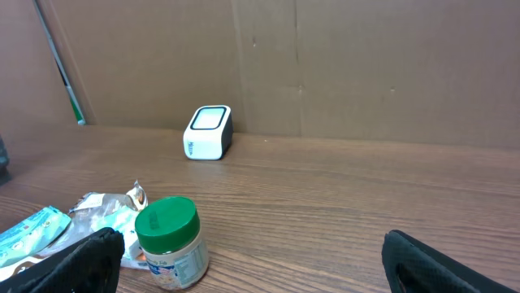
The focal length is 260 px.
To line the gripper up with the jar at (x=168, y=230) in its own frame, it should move 3.5 in left and 4.5 in down.
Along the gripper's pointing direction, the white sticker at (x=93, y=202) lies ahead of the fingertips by 10.1 in.
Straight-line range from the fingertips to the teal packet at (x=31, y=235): 16.5 in.
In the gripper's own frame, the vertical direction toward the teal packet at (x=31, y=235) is down.
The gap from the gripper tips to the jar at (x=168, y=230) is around 7.7 in.
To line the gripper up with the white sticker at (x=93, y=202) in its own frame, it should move 10.1 in left and 6.9 in down.
